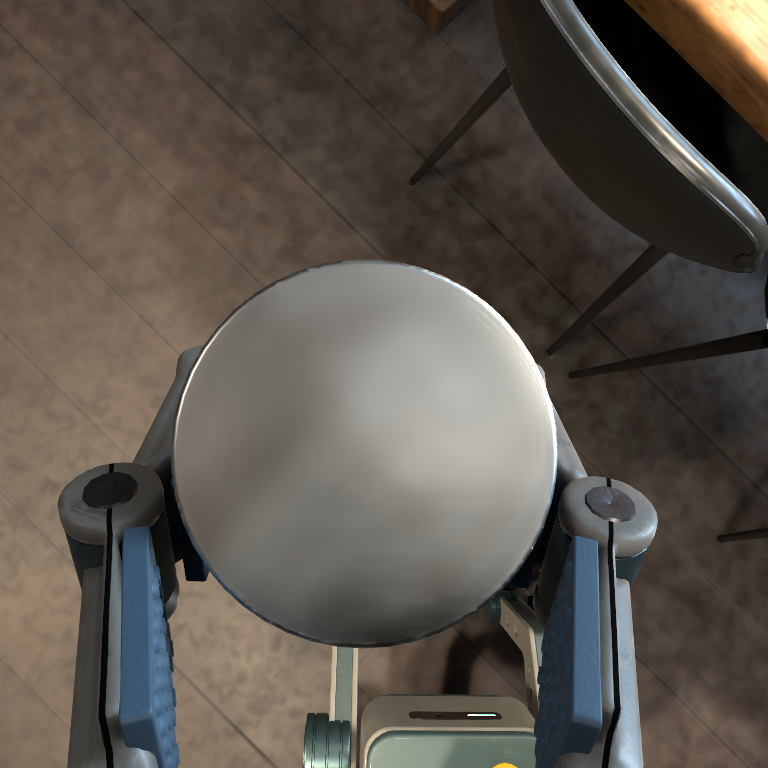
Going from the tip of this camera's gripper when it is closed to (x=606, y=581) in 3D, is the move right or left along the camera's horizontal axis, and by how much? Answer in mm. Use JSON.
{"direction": "right", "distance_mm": 36}

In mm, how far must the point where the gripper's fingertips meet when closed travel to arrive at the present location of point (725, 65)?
544

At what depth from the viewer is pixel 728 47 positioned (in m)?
0.51

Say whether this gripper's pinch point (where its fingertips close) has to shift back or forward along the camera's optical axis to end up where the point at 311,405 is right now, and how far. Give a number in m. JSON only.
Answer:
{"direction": "back", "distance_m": 0.043}

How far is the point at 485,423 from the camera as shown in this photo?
94mm

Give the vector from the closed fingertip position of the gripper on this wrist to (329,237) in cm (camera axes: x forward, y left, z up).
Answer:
(110.5, 10.0, 29.0)

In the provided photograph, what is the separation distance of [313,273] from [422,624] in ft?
0.17

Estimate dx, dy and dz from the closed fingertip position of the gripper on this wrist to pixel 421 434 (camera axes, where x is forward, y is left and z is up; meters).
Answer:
(-0.043, -0.010, 0.002)

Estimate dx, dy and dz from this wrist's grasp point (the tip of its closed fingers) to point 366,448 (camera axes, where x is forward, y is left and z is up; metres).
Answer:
(-0.043, -0.002, 0.001)

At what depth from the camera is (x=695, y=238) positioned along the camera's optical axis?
579 millimetres

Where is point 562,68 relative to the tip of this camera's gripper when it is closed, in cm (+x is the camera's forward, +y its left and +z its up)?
(36.9, -14.4, 25.6)

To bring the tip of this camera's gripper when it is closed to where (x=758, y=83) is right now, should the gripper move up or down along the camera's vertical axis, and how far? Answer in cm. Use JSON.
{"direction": "up", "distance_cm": 24.6}

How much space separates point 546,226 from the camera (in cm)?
127.0

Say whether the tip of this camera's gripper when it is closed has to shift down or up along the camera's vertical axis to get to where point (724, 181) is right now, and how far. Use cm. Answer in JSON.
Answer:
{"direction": "up", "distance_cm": 16.0}

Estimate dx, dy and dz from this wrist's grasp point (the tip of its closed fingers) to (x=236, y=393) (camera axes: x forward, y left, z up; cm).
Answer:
(-4.4, 1.6, 0.8)

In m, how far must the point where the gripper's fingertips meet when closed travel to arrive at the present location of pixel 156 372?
1.15

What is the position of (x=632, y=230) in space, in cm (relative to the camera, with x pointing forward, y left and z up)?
(70.9, -27.2, 16.8)

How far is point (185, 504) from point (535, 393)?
0.172 ft

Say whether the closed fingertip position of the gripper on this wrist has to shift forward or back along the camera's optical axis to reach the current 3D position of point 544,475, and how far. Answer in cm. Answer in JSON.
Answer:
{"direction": "back", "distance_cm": 4.2}
